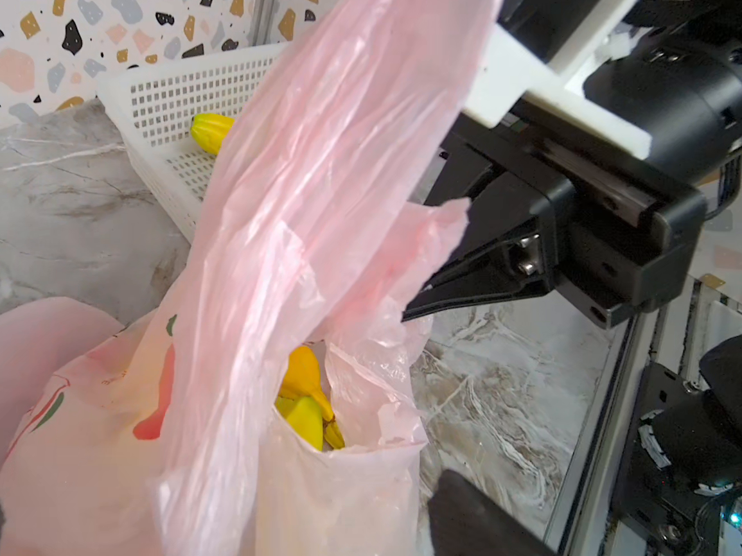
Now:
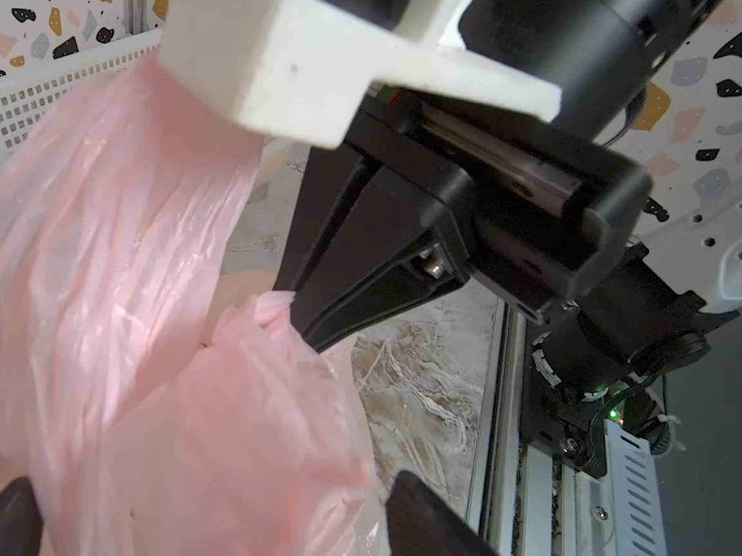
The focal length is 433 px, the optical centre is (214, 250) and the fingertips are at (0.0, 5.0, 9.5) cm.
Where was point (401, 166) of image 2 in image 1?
[521, 173]
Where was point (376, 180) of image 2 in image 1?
[499, 180]
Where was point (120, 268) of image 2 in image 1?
[299, 183]
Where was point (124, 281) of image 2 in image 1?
[296, 195]
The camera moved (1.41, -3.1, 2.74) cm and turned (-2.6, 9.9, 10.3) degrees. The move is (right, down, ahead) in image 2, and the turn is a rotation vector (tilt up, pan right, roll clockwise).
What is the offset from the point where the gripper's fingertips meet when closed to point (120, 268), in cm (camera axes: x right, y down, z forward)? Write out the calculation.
Same point in image 1: (299, 183)
Lens distortion: small
With the camera's turn undone = (299, 183) rotated by (2.6, -9.9, -10.3) degrees = (209, 157)
Shift in y = 157 − 268 = -111 px
Pixels from centre = 157 − 250 = -93 px
Depth = (focal length × move down − pixels from centre × move ahead) / shift = (433 × (-3.1) − (-93) × 2.74) / (-111) = (-1342.3 − (-254.82)) / (-111) = -1087.48 / (-111) = 9.8 cm
Right of the camera = (x − centre x) × depth / focal length = (120 − 214) × 9.8 / 433 = -2.1 cm
Down from the camera = (y − centre y) × depth / focal length = (268 − 250) × 9.8 / 433 = 0.4 cm
From the fingertips = (right, down, depth) − fingertips = (-2.1, 0.4, 9.8) − (0.0, 5.0, 9.5) = (-2.1, -4.6, 0.3) cm
Between the fingers? no
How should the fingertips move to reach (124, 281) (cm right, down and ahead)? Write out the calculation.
Same point in image 1: (296, 195)
Lens distortion: small
With the camera's turn undone = (296, 195) rotated by (2.6, -9.9, -10.3) degrees = (208, 169)
Shift in y = 169 − 281 = -112 px
Pixels from centre = 169 − 250 = -81 px
Depth = (focal length × move down − pixels from centre × move ahead) / shift = (433 × (-3.1) − (-81) × 2.74) / (-112) = (-1342.3 − (-221.94)) / (-112) = -1120.36 / (-112) = 10.0 cm
Right of the camera = (x − centre x) × depth / focal length = (124 − 214) × 10.0 / 433 = -2.1 cm
Down from the camera = (y − centre y) × depth / focal length = (281 − 250) × 10.0 / 433 = 0.7 cm
From the fingertips = (right, down, depth) − fingertips = (-2.1, 0.7, 10.0) − (0.0, 5.0, 9.5) = (-2.1, -4.3, 0.5) cm
Between the fingers? no
